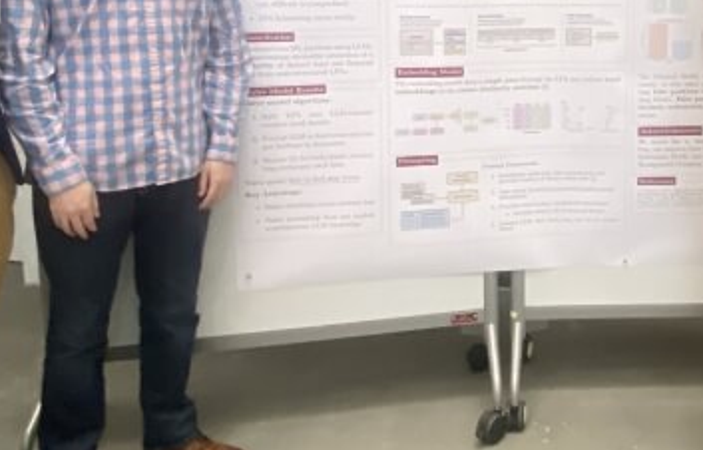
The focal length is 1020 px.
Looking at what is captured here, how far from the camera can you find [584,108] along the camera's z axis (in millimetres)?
2794

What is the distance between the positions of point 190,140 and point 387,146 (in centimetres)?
58

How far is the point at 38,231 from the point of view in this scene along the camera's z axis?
2.44m

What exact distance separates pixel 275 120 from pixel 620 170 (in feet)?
3.19

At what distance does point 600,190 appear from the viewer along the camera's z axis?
285cm

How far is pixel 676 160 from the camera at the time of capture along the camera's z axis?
281 cm

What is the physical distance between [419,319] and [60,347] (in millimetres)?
991

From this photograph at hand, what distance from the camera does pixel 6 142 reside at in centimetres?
225

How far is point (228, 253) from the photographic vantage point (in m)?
2.80

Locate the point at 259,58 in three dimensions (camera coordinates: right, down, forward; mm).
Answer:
(-230, -432, 2677)

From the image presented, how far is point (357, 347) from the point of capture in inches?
142

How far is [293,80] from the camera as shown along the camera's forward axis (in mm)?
2714

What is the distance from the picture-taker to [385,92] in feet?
9.05

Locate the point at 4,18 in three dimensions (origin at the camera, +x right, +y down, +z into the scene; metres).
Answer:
(-0.72, -0.44, 2.26)

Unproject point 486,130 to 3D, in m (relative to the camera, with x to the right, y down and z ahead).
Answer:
(0.38, -0.26, 2.81)

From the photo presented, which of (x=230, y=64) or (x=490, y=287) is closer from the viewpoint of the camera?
(x=230, y=64)

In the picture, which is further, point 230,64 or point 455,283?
point 455,283

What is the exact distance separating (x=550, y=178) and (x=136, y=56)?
1.18 m

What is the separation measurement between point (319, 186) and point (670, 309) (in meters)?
1.10

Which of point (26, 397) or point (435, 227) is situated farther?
point (26, 397)

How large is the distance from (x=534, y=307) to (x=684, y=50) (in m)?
0.87
